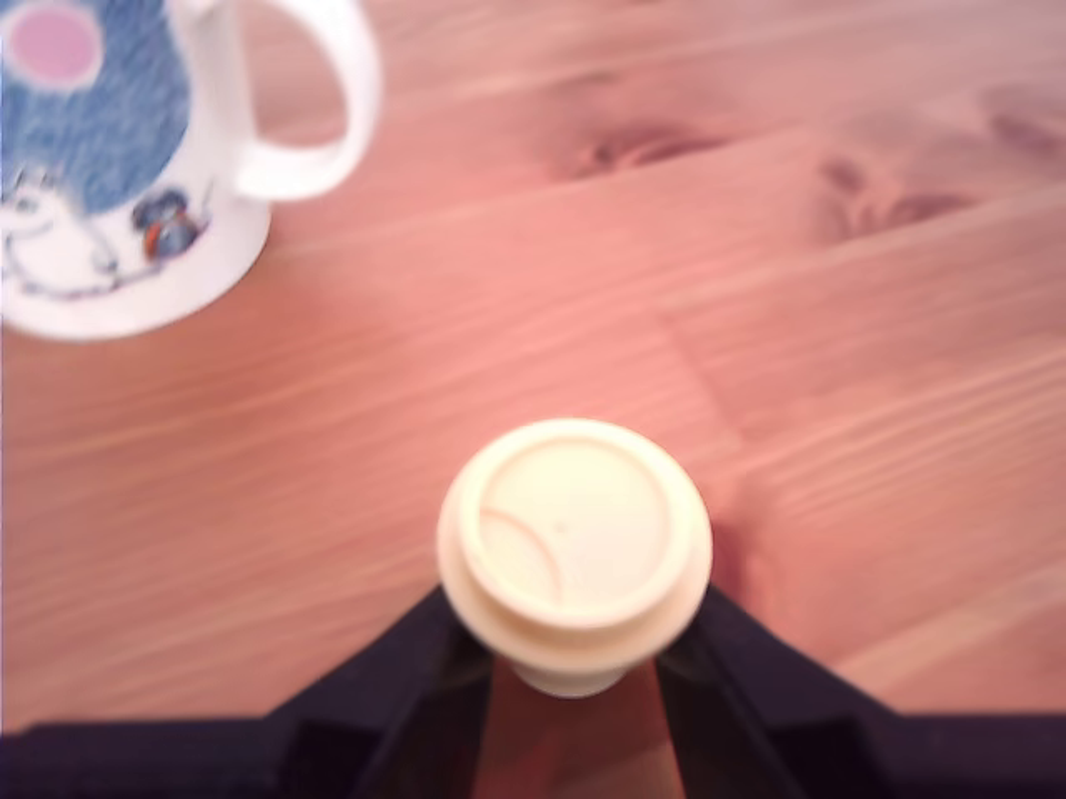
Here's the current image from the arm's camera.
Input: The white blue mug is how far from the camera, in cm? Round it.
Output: Depth: 15 cm.
